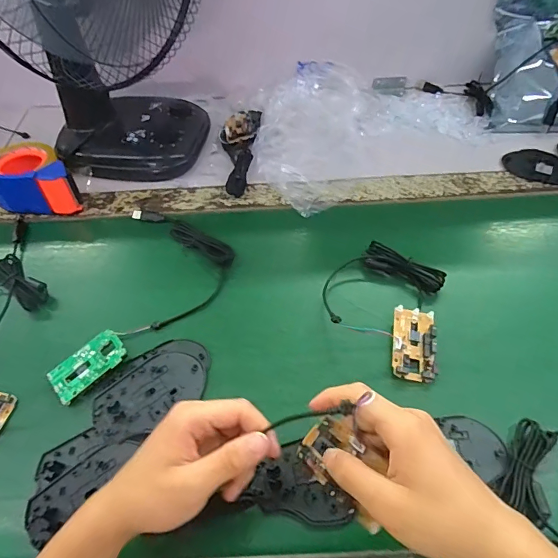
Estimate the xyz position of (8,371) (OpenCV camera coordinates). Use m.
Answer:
(-0.302, 0.103, 0.475)

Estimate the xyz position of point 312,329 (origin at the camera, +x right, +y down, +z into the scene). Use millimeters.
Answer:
(39, 57, 485)

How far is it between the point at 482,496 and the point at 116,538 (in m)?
0.246

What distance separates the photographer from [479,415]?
0.414 meters

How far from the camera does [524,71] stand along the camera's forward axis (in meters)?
0.669

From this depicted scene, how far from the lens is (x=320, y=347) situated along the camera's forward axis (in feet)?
1.561

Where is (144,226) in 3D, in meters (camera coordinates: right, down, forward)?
(-0.188, -0.074, 0.585)

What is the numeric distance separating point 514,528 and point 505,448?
0.151 meters

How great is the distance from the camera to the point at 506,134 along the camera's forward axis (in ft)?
2.211

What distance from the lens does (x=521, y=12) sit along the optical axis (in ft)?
2.272

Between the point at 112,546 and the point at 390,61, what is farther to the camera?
the point at 390,61

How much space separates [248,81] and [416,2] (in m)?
0.420

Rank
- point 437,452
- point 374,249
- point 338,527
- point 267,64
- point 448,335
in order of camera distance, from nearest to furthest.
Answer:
1. point 437,452
2. point 338,527
3. point 448,335
4. point 374,249
5. point 267,64

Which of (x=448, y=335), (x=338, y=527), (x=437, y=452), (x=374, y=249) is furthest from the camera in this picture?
(x=374, y=249)

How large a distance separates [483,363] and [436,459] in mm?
214

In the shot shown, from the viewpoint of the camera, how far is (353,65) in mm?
891

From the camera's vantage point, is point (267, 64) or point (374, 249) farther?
point (267, 64)

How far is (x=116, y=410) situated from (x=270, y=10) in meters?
0.738

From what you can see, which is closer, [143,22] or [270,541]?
[270,541]

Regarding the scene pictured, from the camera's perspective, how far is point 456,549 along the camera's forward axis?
26.1cm

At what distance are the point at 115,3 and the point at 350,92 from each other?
380 millimetres

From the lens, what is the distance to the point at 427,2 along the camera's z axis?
2.914ft

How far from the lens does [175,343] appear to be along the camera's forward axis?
0.474 metres
